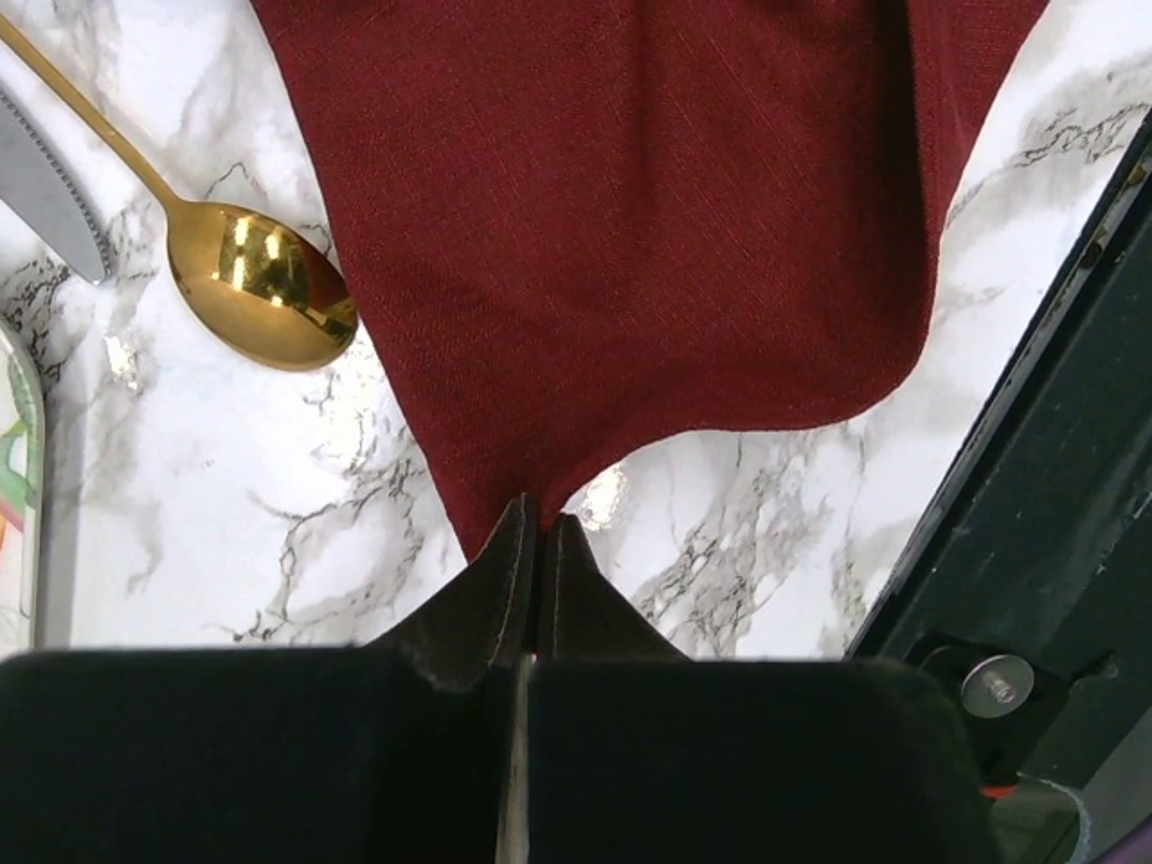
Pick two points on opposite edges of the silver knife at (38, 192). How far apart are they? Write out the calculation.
Real size ≈ 1.9 cm
Edge pixels: (15, 211), (69, 169)
Apparent size = √((69 − 15)² + (211 − 169)²) = 68 px
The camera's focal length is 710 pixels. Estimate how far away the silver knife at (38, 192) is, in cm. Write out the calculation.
Distance = focal length × real size / apparent size = 710 × 1.9 / 68 = 19.8 cm
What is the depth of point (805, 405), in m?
0.220
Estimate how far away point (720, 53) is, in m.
0.194
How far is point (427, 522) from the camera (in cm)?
24.0
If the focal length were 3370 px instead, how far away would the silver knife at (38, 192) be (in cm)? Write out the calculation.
Distance = focal length × real size / apparent size = 3370 × 1.9 / 68 = 94.2 cm
